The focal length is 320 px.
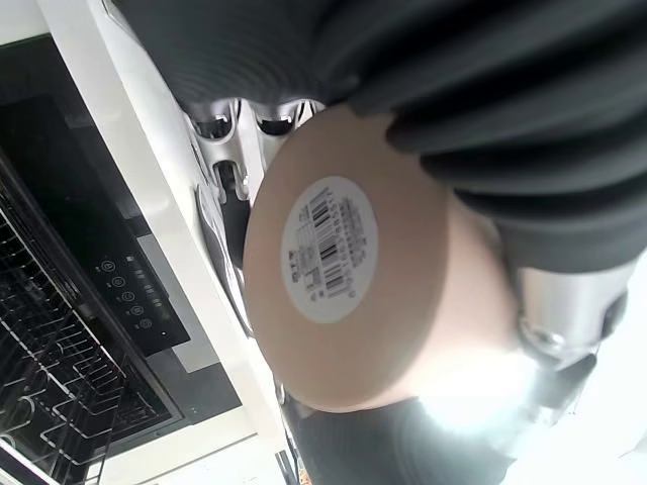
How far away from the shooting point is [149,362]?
1.563 feet

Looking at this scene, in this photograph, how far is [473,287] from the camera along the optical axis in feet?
0.21

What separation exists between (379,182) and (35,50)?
39.3 centimetres

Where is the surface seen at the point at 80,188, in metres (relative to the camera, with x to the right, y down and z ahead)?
(-0.276, -0.080, 0.349)

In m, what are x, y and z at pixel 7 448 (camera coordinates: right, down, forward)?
(-0.226, 0.132, 0.216)

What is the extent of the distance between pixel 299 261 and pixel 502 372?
0.06 meters

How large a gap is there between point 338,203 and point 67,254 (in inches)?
16.91

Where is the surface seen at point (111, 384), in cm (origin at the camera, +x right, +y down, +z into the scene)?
(-34.9, 19.9, 50.6)

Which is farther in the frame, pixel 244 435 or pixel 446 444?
pixel 244 435

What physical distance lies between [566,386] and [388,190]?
0.253ft

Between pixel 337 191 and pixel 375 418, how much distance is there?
0.234 feet

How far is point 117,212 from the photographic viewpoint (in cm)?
37.1

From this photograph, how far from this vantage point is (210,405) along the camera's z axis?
0.55 meters

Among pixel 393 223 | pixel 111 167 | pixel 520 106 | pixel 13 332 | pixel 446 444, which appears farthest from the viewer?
pixel 13 332

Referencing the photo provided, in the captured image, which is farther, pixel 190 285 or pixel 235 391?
pixel 235 391

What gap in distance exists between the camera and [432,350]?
0.212ft

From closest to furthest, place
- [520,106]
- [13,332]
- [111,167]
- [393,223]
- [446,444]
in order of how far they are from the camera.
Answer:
[520,106], [393,223], [446,444], [111,167], [13,332]

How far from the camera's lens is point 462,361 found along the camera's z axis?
72 mm

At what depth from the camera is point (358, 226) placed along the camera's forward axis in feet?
0.25

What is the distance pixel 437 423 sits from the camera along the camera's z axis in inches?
3.82

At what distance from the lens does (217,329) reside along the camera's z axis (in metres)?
0.44

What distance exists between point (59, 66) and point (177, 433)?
1.809 ft

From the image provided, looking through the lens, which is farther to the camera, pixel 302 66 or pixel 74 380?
pixel 74 380
